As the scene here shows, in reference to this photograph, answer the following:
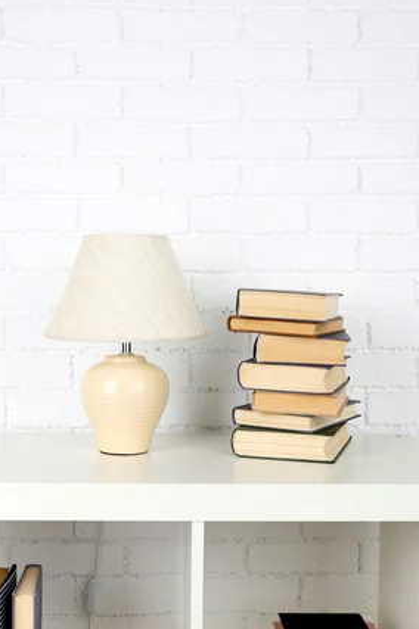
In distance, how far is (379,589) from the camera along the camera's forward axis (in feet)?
6.12

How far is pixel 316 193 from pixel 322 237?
9 cm

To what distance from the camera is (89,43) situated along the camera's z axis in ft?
6.09

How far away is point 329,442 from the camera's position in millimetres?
1550

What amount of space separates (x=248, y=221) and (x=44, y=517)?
2.56 ft

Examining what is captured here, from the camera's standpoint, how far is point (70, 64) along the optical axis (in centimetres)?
185

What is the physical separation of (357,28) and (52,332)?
895 millimetres

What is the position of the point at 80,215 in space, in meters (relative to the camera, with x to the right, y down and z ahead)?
(-0.26, -0.20, 1.85)

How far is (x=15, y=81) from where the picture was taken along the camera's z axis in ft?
6.07

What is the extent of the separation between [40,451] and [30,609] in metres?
0.29

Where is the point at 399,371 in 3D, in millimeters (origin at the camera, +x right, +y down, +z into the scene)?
(392, 119, 1896)

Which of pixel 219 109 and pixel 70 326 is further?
pixel 219 109

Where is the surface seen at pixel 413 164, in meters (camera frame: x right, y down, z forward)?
(0.42, -0.31, 1.88)

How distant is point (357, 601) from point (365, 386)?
1.49 feet

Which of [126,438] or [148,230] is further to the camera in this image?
[148,230]

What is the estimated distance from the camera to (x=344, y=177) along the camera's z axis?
188cm

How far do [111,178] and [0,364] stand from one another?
1.44 ft

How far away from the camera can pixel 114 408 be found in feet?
5.11

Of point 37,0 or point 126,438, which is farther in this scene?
point 37,0

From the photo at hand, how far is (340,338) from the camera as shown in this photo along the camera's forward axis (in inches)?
62.9

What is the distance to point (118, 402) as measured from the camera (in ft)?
5.09
